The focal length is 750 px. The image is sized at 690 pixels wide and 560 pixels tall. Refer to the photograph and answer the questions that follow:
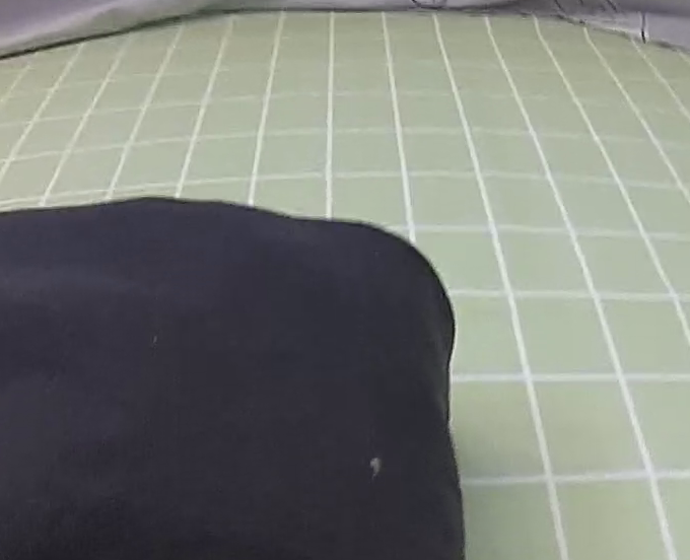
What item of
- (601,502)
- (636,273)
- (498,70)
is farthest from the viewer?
(498,70)

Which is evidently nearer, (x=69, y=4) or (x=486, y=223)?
(x=486, y=223)

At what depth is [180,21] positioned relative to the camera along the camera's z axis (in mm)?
559

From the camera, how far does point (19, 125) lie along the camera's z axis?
1.492ft

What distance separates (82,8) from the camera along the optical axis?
1.799 feet

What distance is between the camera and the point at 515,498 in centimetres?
24.2

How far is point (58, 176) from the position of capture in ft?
1.32

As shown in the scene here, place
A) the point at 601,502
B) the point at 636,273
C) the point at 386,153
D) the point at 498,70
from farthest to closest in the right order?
the point at 498,70
the point at 386,153
the point at 636,273
the point at 601,502

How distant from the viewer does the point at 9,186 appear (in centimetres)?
40.2

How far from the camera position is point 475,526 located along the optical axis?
23.4 cm

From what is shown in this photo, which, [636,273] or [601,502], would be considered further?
[636,273]

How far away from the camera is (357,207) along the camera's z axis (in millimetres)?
365

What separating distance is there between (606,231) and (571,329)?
0.07 m

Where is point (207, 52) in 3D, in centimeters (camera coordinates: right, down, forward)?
(-9.5, -16.2, 51.3)

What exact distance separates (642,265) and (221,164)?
0.22 meters

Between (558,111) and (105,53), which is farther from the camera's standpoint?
(105,53)

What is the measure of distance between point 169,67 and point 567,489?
387mm

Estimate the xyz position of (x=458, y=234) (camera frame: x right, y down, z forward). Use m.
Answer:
(0.051, -0.021, 0.348)

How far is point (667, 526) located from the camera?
23.0 centimetres

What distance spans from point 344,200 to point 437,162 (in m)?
0.06

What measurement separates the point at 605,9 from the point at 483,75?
0.493 feet

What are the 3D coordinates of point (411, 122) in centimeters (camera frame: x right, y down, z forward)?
(3.7, -9.1, 42.8)

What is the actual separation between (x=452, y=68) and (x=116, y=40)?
9.91 inches
